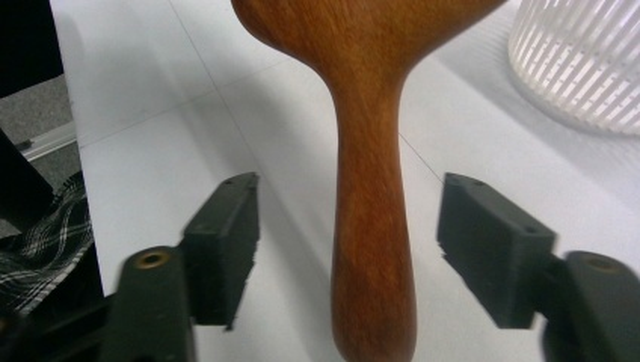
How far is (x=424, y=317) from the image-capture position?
0.535ft

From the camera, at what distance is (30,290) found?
0.21 m

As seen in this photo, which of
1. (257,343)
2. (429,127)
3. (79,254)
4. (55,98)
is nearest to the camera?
(257,343)

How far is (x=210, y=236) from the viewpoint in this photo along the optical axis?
69mm

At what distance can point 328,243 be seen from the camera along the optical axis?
0.611 ft

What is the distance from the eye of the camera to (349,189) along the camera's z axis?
0.10 m

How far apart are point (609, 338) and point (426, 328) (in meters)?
0.12

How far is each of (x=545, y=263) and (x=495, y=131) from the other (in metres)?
0.17

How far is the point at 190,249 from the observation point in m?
0.07

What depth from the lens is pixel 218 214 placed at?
0.08 m

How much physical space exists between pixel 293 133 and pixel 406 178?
8.2 centimetres

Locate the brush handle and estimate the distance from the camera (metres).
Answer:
(375, 249), 0.093 metres

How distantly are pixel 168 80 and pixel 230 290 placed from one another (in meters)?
0.24

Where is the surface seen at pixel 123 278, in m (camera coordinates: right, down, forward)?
(-0.038, 0.019, 0.062)

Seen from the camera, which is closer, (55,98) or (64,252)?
(64,252)

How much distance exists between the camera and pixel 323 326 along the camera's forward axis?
16.4cm

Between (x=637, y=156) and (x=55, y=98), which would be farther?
(x=55, y=98)

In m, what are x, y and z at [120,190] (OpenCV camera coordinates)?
(-0.131, 0.007, 0.214)
